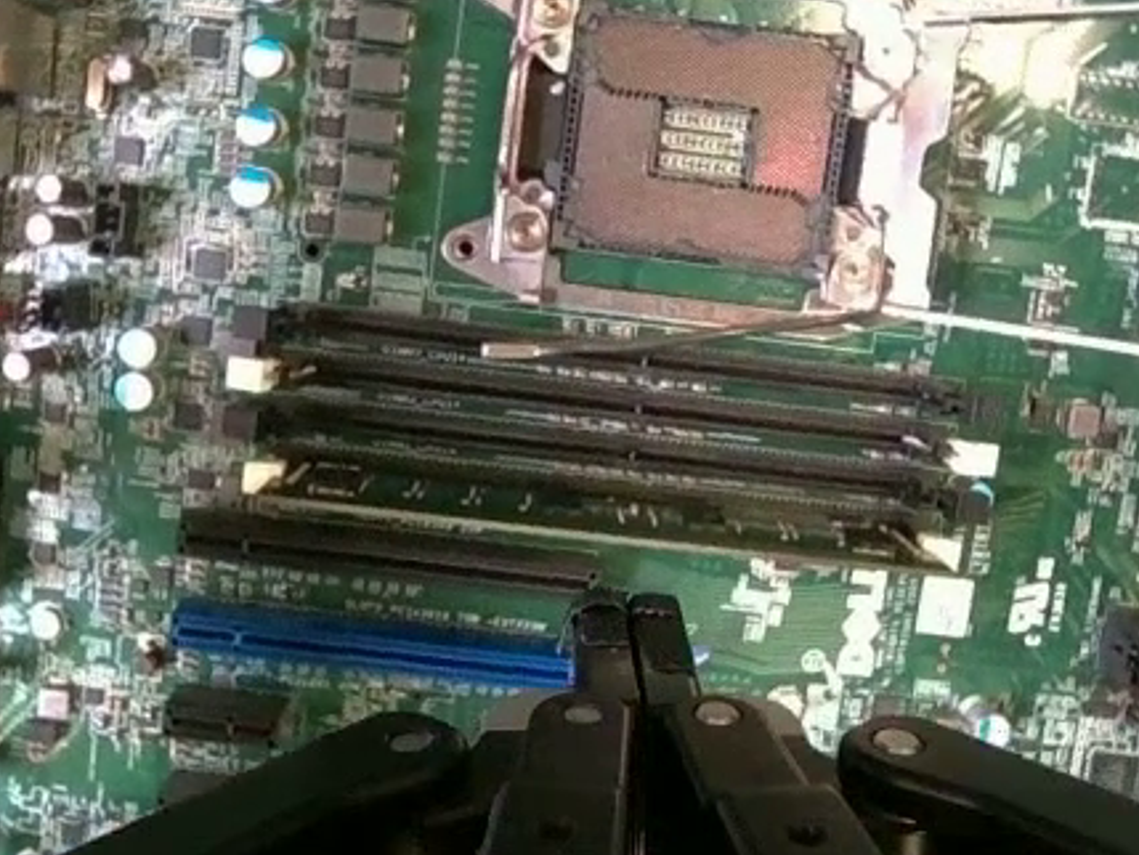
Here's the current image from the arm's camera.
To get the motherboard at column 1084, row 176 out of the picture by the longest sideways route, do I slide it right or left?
left
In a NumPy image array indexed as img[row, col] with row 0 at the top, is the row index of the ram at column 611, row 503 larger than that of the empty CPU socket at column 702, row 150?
yes
